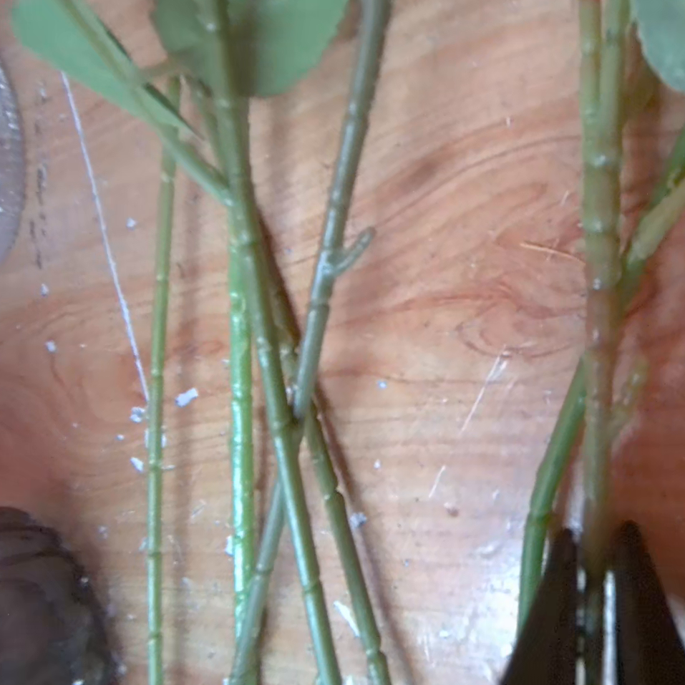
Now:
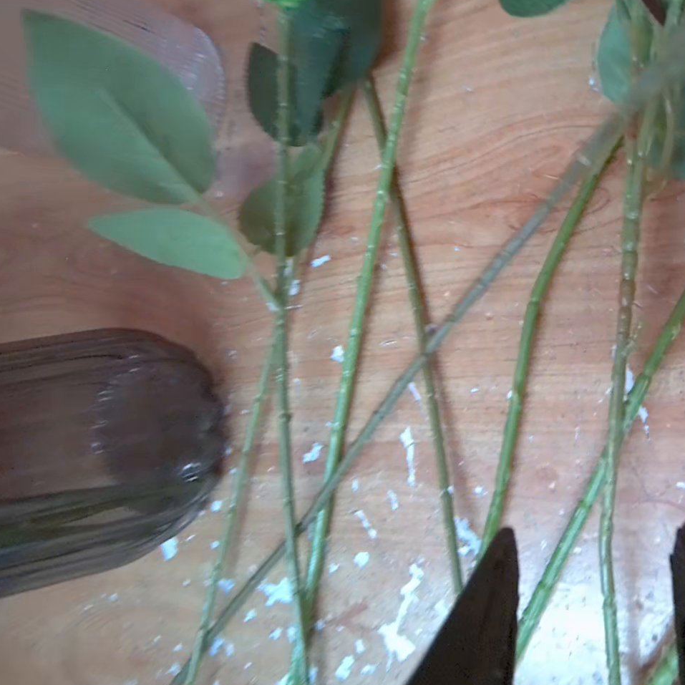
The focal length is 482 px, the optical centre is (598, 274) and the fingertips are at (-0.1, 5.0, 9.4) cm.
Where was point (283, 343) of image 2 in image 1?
[160, 522]
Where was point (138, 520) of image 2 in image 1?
out of view
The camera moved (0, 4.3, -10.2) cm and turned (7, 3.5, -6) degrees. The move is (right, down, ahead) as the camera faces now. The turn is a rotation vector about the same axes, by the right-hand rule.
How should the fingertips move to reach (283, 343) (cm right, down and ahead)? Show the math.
Same point in image 1: (160, 522)
Lens distortion: small
Without the rotation = (160, 522) rotated by (-7, -3.5, 6) degrees = (37, 564)
Parallax in x = 37 - 283 = -246 px
Pixels from centre = 37 - 598 = -561 px
Depth = (focal length · move right - pixels from centre · move ahead) / parallax = (482 · 0 - (-561) · (-10.2)) / (-246) = (0 - 5722.2) / (-246) = -5722.2 / (-246) = 23.3 cm
Right of the camera ≈ -15.3 cm
Down from the camera ≈ 3.1 cm
Offset = (right, down, depth) - fingertips = (-15.3, 3.1, 23.3) - (-0.1, 5.0, 9.4) = (-15.2, -1.9, 13.9) cm
If I closed now, would that point be between the fingertips? no
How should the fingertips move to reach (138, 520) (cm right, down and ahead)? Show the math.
Same point in image 1: out of view, so can't triangulate
Depth by eye ≈ 20.8 cm
Right of the camera ≈ -19.9 cm
Down from the camera ≈ 10.0 cm
Offset = (right, down, depth) - fingertips = (-19.9, 10.0, 20.8) - (-0.1, 5.0, 9.4) = (-19.8, 5.0, 11.4) cm
If I closed now, would that point be between the fingertips? no
